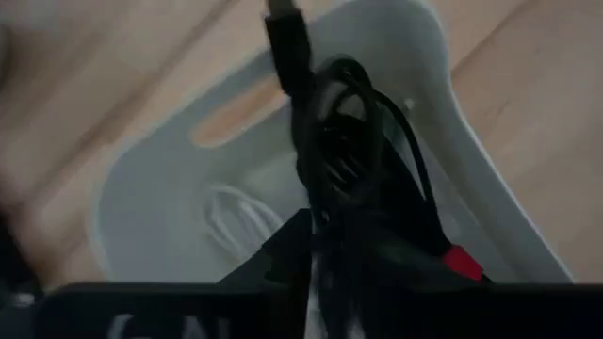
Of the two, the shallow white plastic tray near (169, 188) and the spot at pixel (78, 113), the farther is the spot at pixel (78, 113).
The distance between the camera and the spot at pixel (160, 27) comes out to 8.4 inches.
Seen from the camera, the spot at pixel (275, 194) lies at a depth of 7.0 inches.
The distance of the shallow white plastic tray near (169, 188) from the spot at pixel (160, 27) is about 4.5 inches.
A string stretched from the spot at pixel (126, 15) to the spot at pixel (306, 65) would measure 7.3 inches.
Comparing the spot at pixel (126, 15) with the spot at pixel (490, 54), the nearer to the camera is the spot at pixel (490, 54).
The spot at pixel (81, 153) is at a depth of 8.5 inches.
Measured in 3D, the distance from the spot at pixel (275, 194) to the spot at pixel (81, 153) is 5.9 inches.
